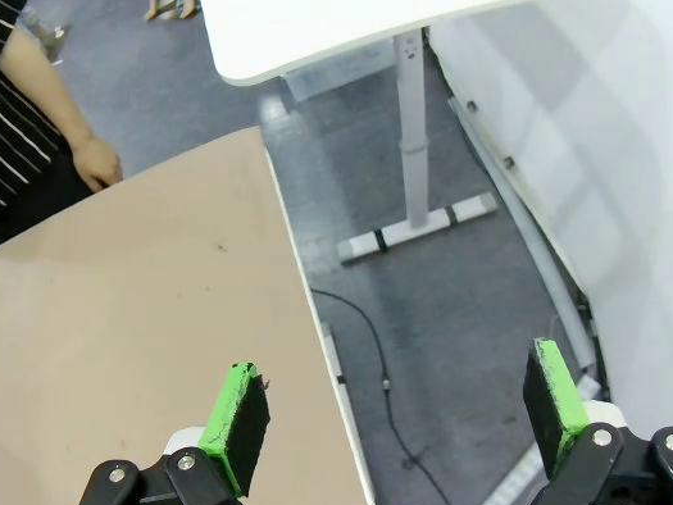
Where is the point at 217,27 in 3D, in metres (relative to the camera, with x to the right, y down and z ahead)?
(-0.174, -0.336, 0.620)

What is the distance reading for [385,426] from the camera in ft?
3.94

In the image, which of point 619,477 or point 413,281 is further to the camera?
point 413,281

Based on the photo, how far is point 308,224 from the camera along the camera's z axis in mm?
1475

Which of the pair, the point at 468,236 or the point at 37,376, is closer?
the point at 37,376

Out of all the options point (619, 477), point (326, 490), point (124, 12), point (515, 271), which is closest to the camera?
point (619, 477)

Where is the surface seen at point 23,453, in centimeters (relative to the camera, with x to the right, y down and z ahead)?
(-34.3, 22.3, 39.5)

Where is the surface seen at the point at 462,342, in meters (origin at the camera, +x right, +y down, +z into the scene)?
(0.360, 0.257, 1.275)

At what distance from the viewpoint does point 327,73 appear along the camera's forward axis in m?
1.70

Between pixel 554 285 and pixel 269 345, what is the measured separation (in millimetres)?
1071

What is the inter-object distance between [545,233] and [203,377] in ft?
3.59

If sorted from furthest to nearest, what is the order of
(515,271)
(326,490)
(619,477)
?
1. (515,271)
2. (326,490)
3. (619,477)

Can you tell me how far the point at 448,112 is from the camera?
62.92 inches

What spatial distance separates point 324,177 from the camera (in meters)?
1.54

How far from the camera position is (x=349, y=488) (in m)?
0.38

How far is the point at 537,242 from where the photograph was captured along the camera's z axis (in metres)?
1.32

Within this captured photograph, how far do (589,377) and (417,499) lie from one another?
0.57 meters

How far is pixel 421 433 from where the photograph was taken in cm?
118.5

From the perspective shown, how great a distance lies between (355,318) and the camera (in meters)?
1.33

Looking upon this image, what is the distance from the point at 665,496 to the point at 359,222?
55.46 inches

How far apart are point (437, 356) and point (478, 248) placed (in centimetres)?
36.5

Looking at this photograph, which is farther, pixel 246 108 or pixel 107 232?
pixel 246 108

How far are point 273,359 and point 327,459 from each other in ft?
0.35
